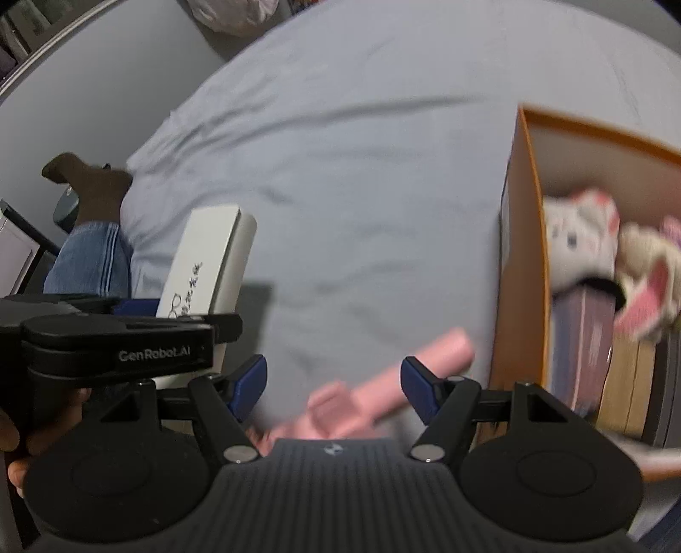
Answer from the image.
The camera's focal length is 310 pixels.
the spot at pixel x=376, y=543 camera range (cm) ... 3.6
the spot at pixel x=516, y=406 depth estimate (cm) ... 7.3
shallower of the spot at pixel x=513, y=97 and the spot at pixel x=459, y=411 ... spot at pixel x=459, y=411
